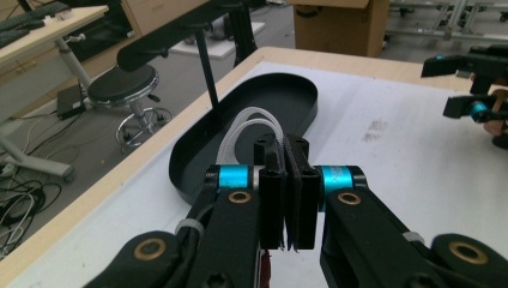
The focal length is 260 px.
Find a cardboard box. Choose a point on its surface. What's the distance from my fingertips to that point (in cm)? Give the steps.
Where the fingertips would meet: pixel (276, 161), depth ≈ 11.4 cm
Cardboard box: pixel (339, 25), depth ≈ 155.7 cm
Ahead = object depth − fingertip depth = 155.7 − 11.4 = 144.3 cm
Right of the fingertips ≈ 50.4 cm
Down from the fingertips ≈ -71.8 cm
Straight-line distance = √(ahead² + right² + down²) = √(144.3² + 50.4² + (-71.8)²) = 168.9 cm
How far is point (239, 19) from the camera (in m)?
1.305
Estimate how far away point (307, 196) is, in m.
0.080
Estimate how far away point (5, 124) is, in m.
1.942
